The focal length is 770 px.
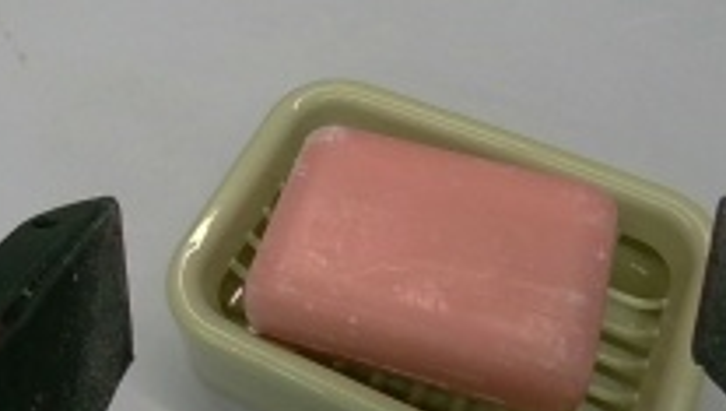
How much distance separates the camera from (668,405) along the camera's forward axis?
0.528ft

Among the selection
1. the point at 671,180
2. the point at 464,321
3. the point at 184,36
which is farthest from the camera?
the point at 184,36

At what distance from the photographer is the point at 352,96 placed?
0.21 meters

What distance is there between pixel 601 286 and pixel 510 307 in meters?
0.02

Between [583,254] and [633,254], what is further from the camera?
[633,254]

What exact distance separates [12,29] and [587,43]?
0.20m

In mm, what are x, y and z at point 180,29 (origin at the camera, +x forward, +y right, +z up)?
(268, -64, 62)

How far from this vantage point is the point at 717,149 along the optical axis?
0.23 meters

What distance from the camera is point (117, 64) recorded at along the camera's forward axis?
0.26 meters

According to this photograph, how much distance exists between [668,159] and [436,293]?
4.32 inches

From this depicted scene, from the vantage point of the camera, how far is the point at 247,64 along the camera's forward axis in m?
0.26

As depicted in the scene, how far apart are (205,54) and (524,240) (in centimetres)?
14.3

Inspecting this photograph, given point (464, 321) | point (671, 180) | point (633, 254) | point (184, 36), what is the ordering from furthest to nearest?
point (184, 36)
point (671, 180)
point (633, 254)
point (464, 321)

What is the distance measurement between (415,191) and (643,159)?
0.10 meters

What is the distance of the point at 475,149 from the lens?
0.20m

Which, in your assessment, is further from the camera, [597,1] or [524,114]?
[597,1]

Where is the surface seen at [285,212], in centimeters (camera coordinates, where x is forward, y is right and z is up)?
(17.4, -1.8, -0.2)

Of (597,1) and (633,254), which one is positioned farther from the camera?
(597,1)

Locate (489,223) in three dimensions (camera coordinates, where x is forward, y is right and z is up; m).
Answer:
(0.170, 0.028, -0.004)

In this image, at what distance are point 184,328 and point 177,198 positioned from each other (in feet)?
0.21

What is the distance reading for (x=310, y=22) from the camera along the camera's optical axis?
0.27 metres

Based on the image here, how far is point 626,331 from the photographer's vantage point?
0.19 m

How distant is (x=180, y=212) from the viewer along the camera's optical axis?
0.23 metres
